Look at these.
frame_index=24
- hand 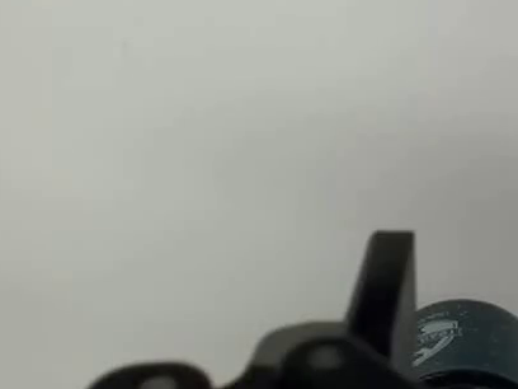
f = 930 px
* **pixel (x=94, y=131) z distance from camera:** 0.536 m
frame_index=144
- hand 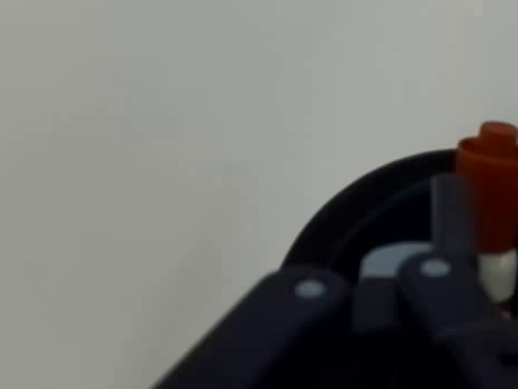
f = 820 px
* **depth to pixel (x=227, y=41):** 0.315 m
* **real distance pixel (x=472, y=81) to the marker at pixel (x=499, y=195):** 0.154 m
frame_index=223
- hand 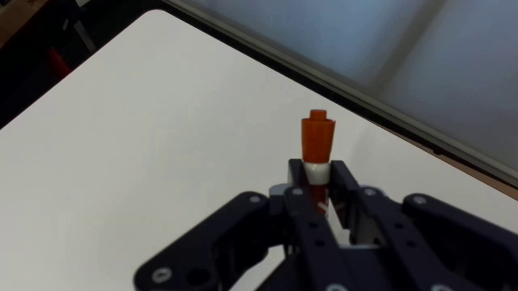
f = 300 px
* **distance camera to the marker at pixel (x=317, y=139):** 0.164 m
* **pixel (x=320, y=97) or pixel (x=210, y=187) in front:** Pixel (x=210, y=187)
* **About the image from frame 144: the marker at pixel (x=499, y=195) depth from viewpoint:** 0.174 m
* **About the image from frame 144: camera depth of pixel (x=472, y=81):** 0.317 m
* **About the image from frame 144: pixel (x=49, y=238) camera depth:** 0.277 m
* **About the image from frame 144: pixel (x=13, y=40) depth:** 0.307 m
